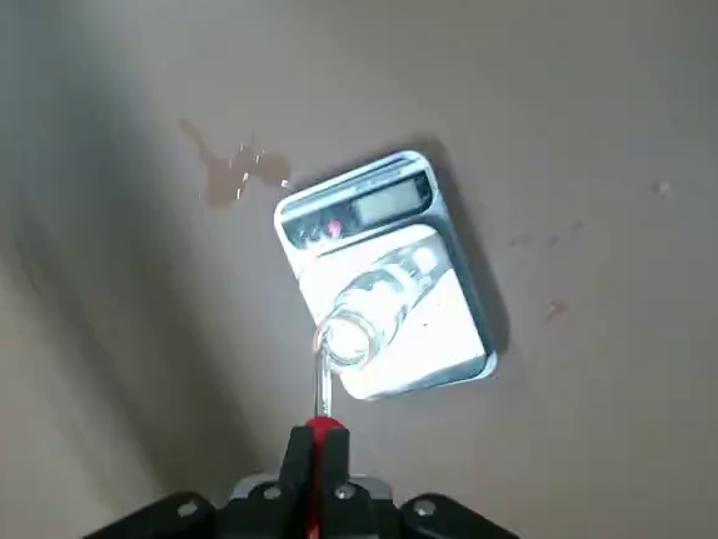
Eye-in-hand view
Query: Work out how far the point at column 135, row 280 is from the camera's viewpoint. Answer in centimetres. A rough figure will do. Format: JSON
Result: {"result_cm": 53}
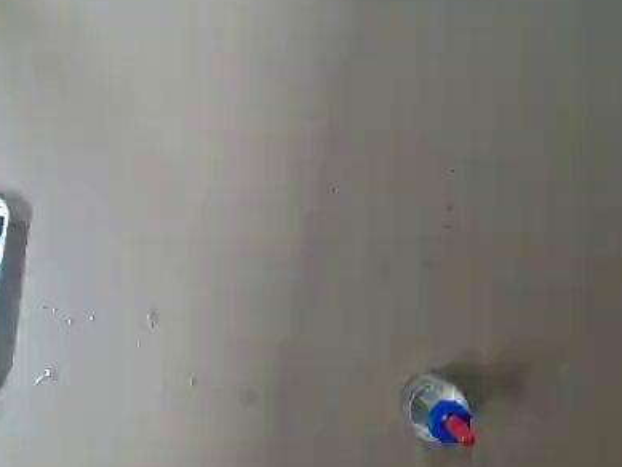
Query: Work out how far the point at column 331, row 376 is from the camera's viewpoint. Answer in centimetres. A rough figure will do. Format: JSON
Result: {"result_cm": 61}
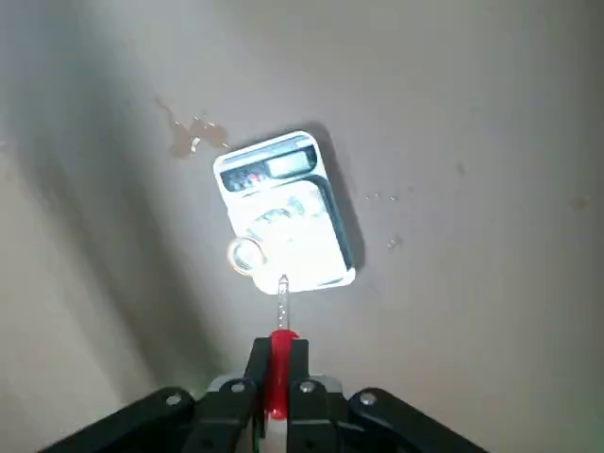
Query: Work out how far the point at column 397, row 274 is from the camera's viewpoint. Answer in centimetres. A rough figure will do. Format: JSON
Result: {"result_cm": 48}
